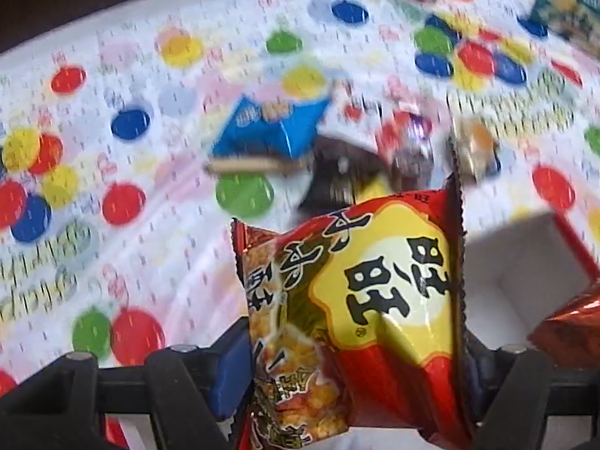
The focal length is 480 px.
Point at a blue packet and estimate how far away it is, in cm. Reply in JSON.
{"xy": [281, 127], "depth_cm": 37.0}
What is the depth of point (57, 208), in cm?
35.2
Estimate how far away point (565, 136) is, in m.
0.46
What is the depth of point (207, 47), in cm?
46.7
